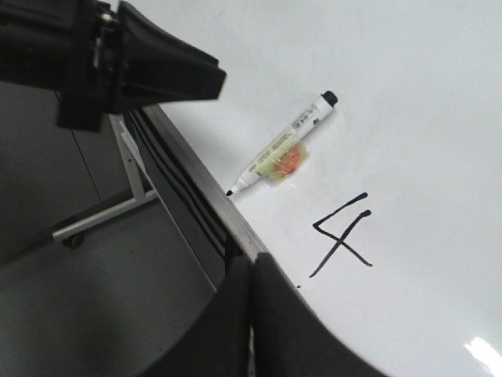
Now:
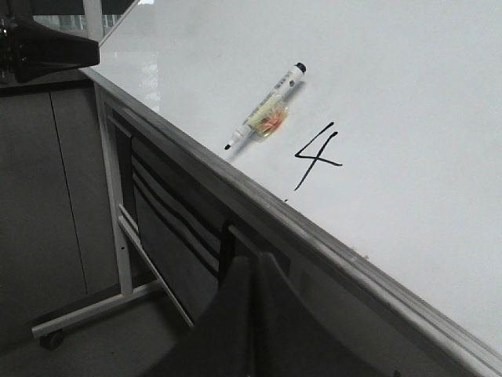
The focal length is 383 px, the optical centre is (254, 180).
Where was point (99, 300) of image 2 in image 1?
[113, 204]
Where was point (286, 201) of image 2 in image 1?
[299, 288]
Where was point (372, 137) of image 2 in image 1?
[415, 239]
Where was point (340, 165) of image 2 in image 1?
[370, 265]
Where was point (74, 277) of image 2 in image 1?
[85, 187]
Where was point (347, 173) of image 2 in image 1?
[377, 280]
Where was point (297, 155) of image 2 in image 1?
[316, 225]
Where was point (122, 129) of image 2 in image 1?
hidden
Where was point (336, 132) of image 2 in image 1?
[368, 211]
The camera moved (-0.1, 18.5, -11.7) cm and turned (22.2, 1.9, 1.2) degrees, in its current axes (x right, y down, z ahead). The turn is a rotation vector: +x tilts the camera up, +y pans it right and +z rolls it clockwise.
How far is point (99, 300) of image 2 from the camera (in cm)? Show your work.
In image 1: (113, 204)
Lens distortion: small
With the camera's turn undone = (113, 204) rotated by (-22.2, -1.9, -1.2) degrees = (84, 370)
Shift in y = 370 - 300 = 70 px
Pixels from centre = 370 - 180 = 190 px
Depth = (focal length * move down - pixels from centre * move ahead) / shift = (383 * 18.5 - 190 * (-11.7)) / 70 = (7085.5 - (-2223)) / 70 = 9308.5 / 70 = 133.0 cm
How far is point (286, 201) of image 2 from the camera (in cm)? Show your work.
In image 1: (299, 288)
Lens distortion: small
With the camera's turn undone = (299, 288) rotated by (-22.2, -1.9, -1.2) degrees = (299, 477)
Shift in y = 477 - 201 = 276 px
Pixels from centre = 477 - 180 = 297 px
Depth = (focal length * move down - pixels from centre * move ahead) / shift = (383 * 18.5 - 297 * (-11.7)) / 276 = (7085.5 - (-3474.9)) / 276 = 10560.4 / 276 = 38.3 cm
